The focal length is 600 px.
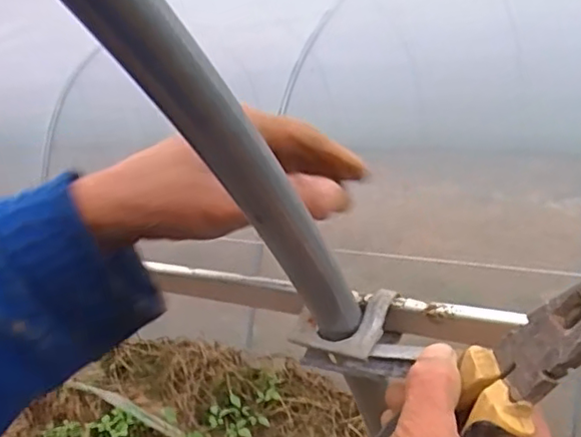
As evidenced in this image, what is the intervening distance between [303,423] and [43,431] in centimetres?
96.9

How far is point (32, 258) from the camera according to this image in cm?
30.5

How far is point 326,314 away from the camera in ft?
1.07

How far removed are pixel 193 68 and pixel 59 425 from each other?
229.7 centimetres

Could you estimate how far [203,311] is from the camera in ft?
8.29

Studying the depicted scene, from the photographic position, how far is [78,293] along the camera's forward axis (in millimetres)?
313

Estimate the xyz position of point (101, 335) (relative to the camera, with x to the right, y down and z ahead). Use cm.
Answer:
(-10.9, 6.7, 34.7)

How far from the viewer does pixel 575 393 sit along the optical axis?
5.312 ft

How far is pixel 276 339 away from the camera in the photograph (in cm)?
269.7

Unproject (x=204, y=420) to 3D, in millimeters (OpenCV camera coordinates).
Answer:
(-297, 700, 2083)

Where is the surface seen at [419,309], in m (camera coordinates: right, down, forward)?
(0.070, 0.049, 0.327)

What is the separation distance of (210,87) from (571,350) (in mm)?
180

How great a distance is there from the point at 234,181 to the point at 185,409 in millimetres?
2074

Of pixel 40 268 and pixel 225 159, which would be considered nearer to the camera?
pixel 225 159

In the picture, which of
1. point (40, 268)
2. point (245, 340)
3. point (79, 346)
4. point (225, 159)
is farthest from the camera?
point (245, 340)

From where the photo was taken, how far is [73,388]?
2294 millimetres

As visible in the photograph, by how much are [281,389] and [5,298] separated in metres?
1.99

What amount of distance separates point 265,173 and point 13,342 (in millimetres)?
170

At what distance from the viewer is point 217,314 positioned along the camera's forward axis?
8.372 ft

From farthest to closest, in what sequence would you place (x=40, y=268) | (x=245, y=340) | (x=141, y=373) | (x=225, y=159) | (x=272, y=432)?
(x=245, y=340), (x=141, y=373), (x=272, y=432), (x=40, y=268), (x=225, y=159)

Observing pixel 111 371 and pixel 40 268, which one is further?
pixel 111 371

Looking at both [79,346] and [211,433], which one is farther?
[211,433]

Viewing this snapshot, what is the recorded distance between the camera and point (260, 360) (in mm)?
2268
